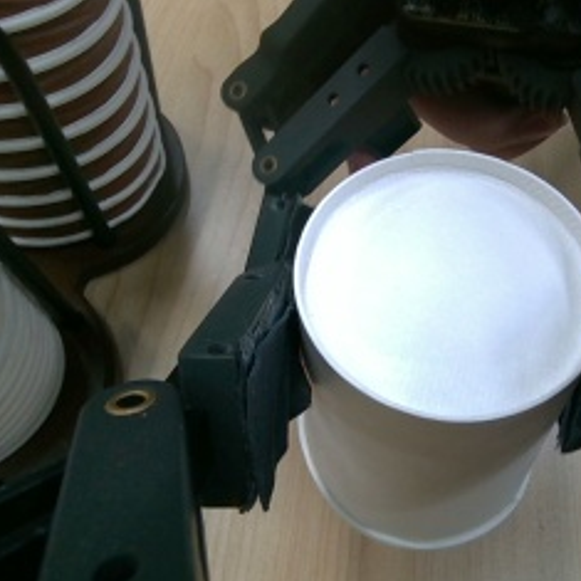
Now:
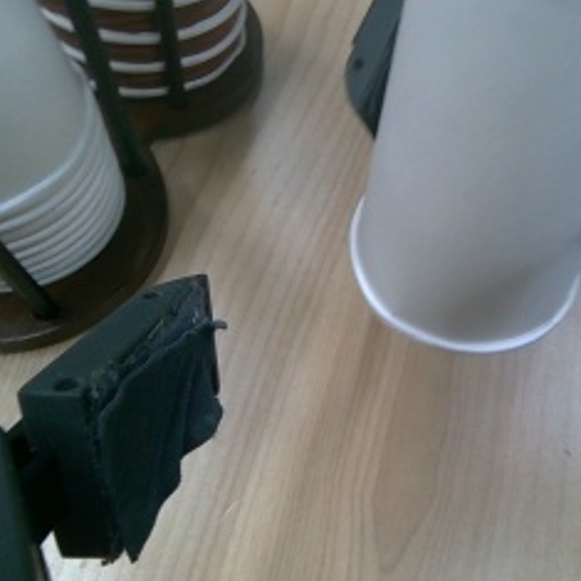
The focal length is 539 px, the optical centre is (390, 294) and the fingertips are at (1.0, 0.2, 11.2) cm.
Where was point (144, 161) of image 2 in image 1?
[79, 310]
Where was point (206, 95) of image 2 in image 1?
[133, 228]
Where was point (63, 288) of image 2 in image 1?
[5, 467]
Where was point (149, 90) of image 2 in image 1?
[72, 236]
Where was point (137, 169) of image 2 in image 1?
[73, 320]
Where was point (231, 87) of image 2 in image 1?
[157, 214]
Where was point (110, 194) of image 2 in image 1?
[46, 360]
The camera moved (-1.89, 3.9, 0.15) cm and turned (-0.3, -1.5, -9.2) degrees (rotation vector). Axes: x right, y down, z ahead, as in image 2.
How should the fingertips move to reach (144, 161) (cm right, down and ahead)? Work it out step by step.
Same point in image 1: (79, 310)
Lens distortion: small
With the camera's turn undone = (79, 310) rotated by (0.3, 1.5, 9.2) degrees = (99, 259)
Disparity in y = 259 - 161 = 98 px
Pixels from centre = 259 - 294 = -35 px
Depth = (focal length · move down - pixels from centre · move ahead) / disparity = (539 · 3.9 - (-35) · 0.15) / 98 = (2102.1 - (-5.25)) / 98 = 2107.35 / 98 = 21.5 cm
Right of the camera = (x - centre x) · depth / focal length = (144 - 390) · 21.5 / 539 = -9.8 cm
Down from the camera = (y - centre y) · depth / focal length = (161 - 294) · 21.5 / 539 = -5.3 cm
Offset = (right, down, depth) - fingertips = (-9.8, -5.3, 21.5) - (1.0, 0.2, 11.2) = (-10.8, -5.5, 10.3) cm
Between the fingers? no
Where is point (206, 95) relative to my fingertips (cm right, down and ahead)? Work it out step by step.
Same point in image 1: (133, 228)
Lens distortion: small
With the camera's turn undone = (133, 228) rotated by (0.3, 1.5, 9.2) degrees = (164, 187)
Disparity in y = 187 - 95 = 92 px
Pixels from centre = 187 - 294 = -107 px
Depth = (focal length · move down - pixels from centre · move ahead) / disparity = (539 · 3.9 - (-107) · 0.15) / 92 = (2102.1 - (-16.05)) / 92 = 2118.15 / 92 = 23.0 cm
Right of the camera = (x - centre x) · depth / focal length = (206 - 390) · 23.0 / 539 = -7.9 cm
Down from the camera = (y - centre y) · depth / focal length = (95 - 294) · 23.0 / 539 = -8.5 cm
Offset = (right, down, depth) - fingertips = (-7.9, -8.5, 23.0) - (1.0, 0.2, 11.2) = (-8.9, -8.7, 11.8) cm
Between the fingers? no
